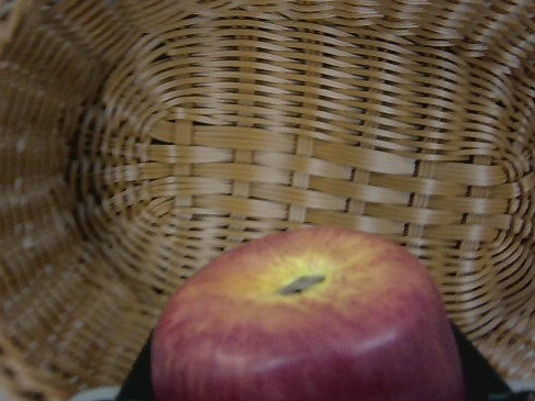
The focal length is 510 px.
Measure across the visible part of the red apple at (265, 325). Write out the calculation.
True size ~ 7.7 cm
Edges: (158, 325), (448, 325)
Size in the image = 448 - 158 = 290 px
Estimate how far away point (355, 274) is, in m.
0.139
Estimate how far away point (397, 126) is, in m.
0.274
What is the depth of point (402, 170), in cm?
27.3
